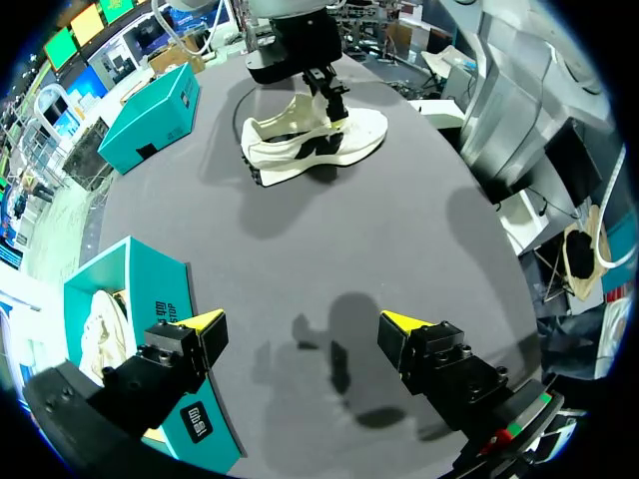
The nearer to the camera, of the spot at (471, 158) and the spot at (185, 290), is the spot at (185, 290).
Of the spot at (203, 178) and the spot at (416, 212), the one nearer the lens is the spot at (416, 212).
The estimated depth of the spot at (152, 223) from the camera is 15 inches.
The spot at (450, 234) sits 12 inches from the camera.
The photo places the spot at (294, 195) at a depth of 14 inches.
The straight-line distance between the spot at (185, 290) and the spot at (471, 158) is 37 inches.
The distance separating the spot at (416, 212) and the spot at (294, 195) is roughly 9 inches.
